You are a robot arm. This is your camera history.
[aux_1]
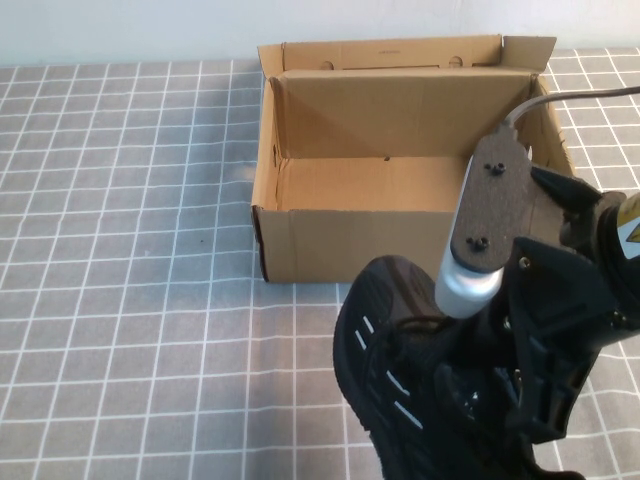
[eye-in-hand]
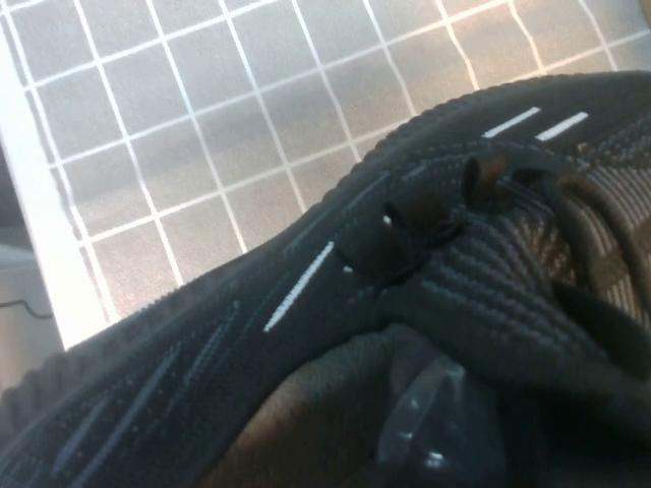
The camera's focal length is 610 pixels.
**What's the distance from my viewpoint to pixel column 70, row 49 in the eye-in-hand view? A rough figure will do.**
approx. 36 cm

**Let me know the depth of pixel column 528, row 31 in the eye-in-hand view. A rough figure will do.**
approx. 36 cm

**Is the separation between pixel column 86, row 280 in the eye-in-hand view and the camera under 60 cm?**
yes

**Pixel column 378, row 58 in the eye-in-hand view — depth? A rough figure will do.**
approx. 36 cm

